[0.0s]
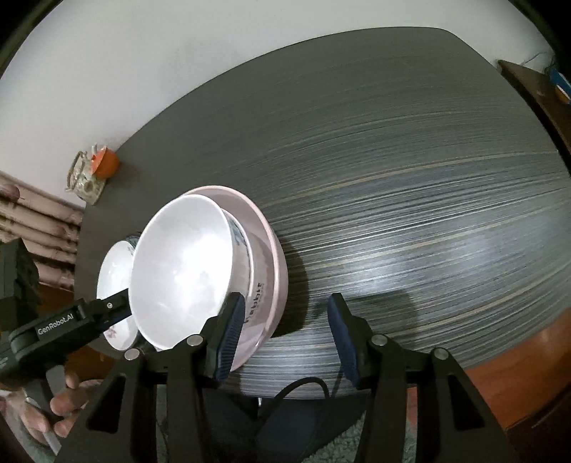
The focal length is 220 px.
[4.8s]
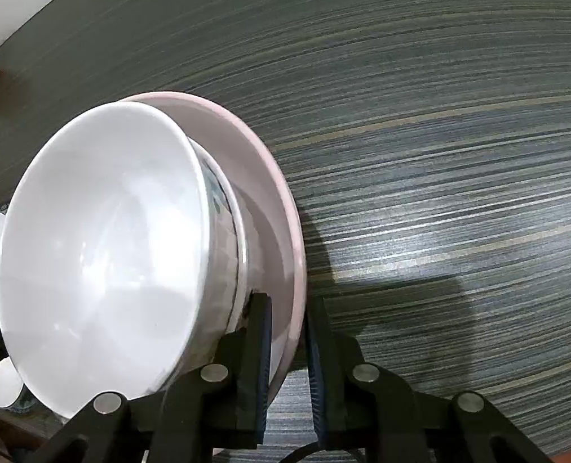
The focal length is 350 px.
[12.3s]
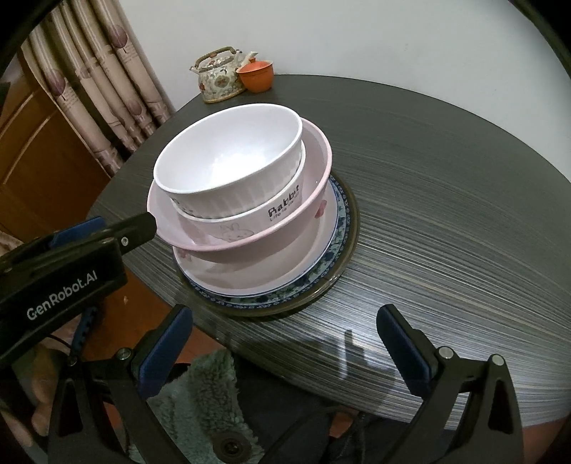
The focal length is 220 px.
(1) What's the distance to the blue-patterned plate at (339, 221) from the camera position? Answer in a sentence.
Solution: The blue-patterned plate at (339, 221) sits 7.3 inches from the camera.
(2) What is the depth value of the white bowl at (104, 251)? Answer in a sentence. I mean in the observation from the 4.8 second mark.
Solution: From where the picture was taken, the white bowl at (104, 251) is about 5.1 inches away.
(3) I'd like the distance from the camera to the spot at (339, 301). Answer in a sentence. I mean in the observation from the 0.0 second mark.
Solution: The spot at (339, 301) appears at a camera distance of 4.1 inches.
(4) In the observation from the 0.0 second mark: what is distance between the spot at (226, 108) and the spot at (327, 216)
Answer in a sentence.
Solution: The distance separating the spot at (226, 108) and the spot at (327, 216) is roughly 10.0 inches.
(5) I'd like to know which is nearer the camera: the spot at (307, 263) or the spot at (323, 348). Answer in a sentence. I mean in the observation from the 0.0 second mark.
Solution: From the camera's viewpoint, the closer of the spot at (307, 263) and the spot at (323, 348) is the spot at (323, 348).
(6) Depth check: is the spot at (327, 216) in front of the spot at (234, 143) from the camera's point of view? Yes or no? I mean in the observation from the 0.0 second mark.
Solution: Yes.
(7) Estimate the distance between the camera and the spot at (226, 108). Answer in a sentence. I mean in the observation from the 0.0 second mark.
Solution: The spot at (226, 108) sits 11.5 inches from the camera.
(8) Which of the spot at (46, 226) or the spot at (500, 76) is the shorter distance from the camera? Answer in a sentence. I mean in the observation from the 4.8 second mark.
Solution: Of the two, the spot at (46, 226) and the spot at (500, 76), the one nearest the camera is the spot at (46, 226).
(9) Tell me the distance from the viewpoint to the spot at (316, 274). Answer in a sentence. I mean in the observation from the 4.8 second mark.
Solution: The distance from the camera to the spot at (316, 274) comes out to 6.1 inches.
